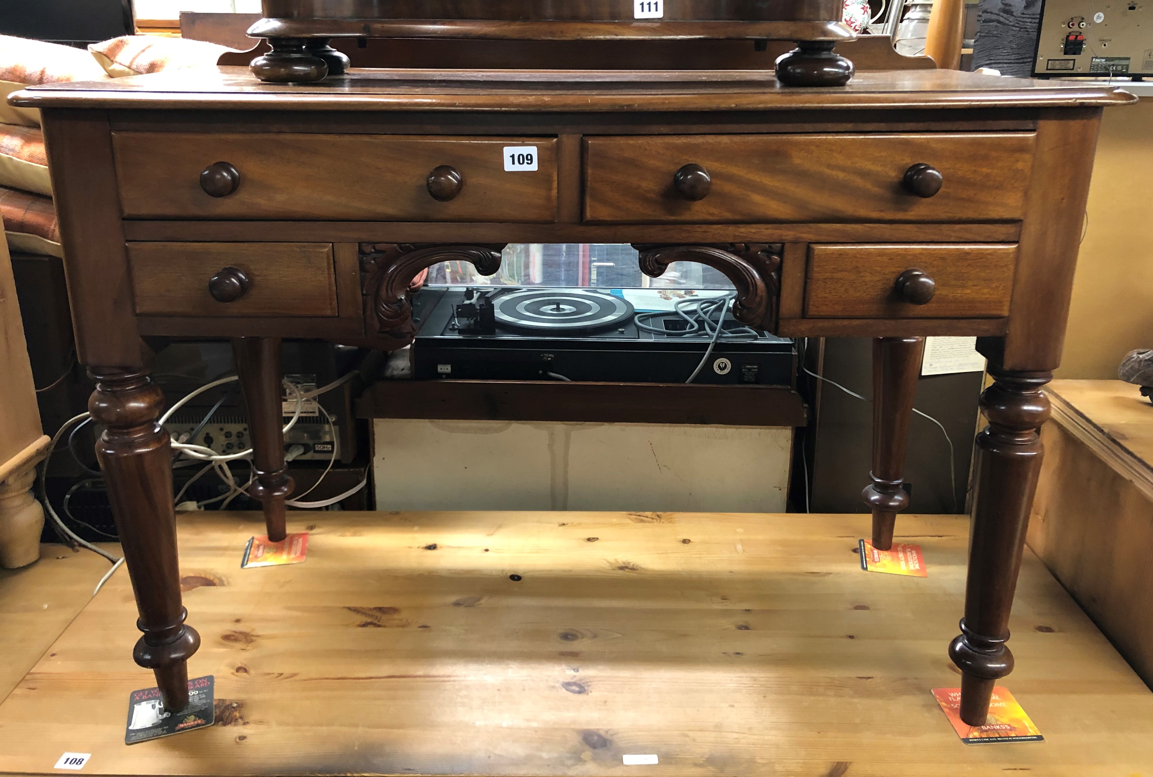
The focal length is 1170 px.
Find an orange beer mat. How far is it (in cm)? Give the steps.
Pixel: (997, 721)
Edge pixels: (933, 694), (1043, 737)
Size in pixels = √((1043 − 933)² + (737 − 694)²) = 118 px
Real size ≈ 11.1 cm
Distance = focal length × real size / size in pixels = 1170 × 11.1 / 118 = 110.1 cm
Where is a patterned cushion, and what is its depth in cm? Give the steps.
Pixel: (153, 54)
Edge pixels: (92, 56), (231, 50)
Size in pixels = √((231 − 92)² + (56 − 50)²) = 139 px
Real size ≈ 15.0 cm
Distance = focal length × real size / size in pixels = 1170 × 15.0 / 139 = 126.3 cm
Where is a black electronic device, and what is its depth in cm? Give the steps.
Pixel: (582, 339)
Edge pixels: (416, 322), (793, 356)
Size in pixels = √((793 − 416)² + (356 − 322)²) = 379 px
Real size ≈ 46.7 cm
Distance = focal length × real size / size in pixels = 1170 × 46.7 / 379 = 144.2 cm
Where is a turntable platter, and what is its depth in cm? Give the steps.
Pixel: (560, 310)
Edge pixels: (496, 310), (634, 311)
Size in pixels = √((634 − 496)² + (311 − 310)²) = 138 px
Real size ≈ 17.8 cm
Distance = focal length × real size / size in pixels = 1170 × 17.8 / 138 = 150.9 cm
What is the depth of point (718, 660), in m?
1.171
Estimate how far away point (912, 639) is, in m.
1.209
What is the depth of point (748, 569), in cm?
131.9
